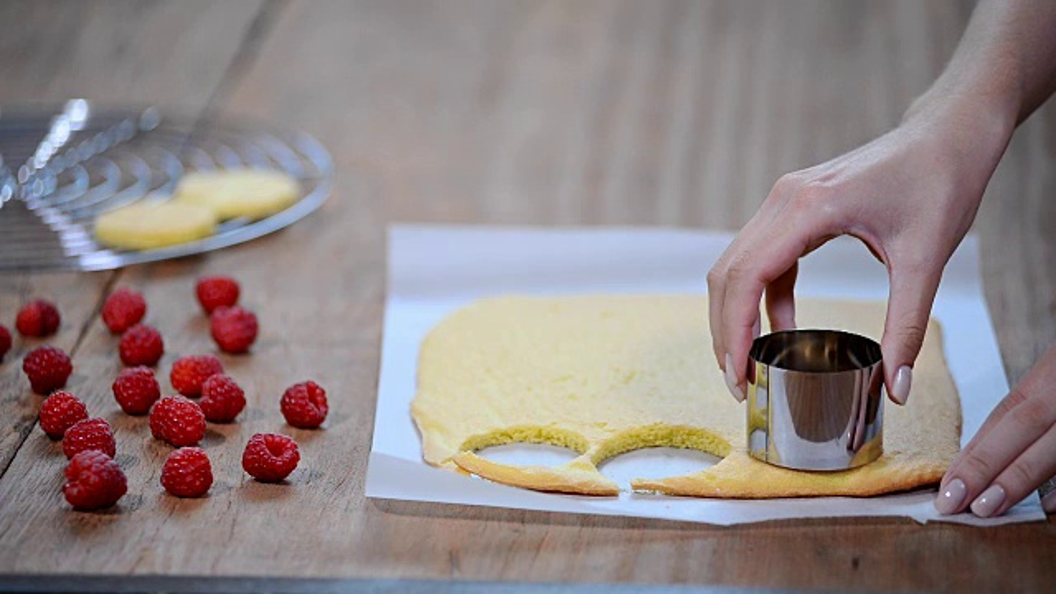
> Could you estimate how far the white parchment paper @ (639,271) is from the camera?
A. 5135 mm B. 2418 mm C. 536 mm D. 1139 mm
D
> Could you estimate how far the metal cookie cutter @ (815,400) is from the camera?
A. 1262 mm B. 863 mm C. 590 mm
B
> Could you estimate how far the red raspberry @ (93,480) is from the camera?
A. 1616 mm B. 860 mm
B
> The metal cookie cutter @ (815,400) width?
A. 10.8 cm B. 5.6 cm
B
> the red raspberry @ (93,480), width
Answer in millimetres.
23 mm
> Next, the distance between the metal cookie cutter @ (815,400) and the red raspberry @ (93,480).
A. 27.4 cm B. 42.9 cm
A
